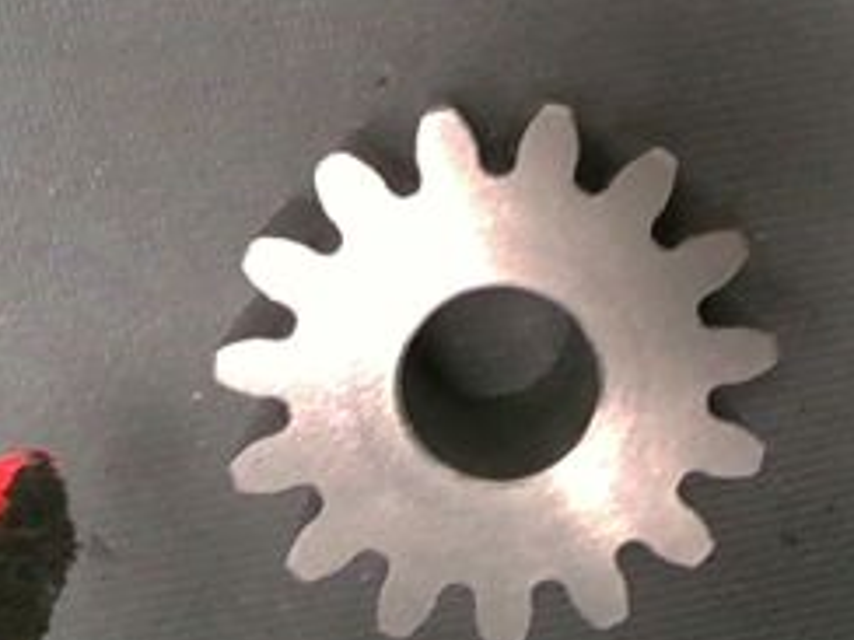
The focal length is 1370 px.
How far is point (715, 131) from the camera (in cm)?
12.5
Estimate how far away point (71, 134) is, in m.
0.119
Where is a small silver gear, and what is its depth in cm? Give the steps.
Position in the image: (470, 232)
Endpoints: (431, 112), (543, 577)
Apparent size = sqrt((543 - 431)^2 + (577 - 112)^2) = 478 px
True size ≈ 3.6 cm
Distance from the camera = focal length * true size / apparent size = 1370 * 3.6 / 478 = 10.3 cm
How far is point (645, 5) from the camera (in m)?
0.123
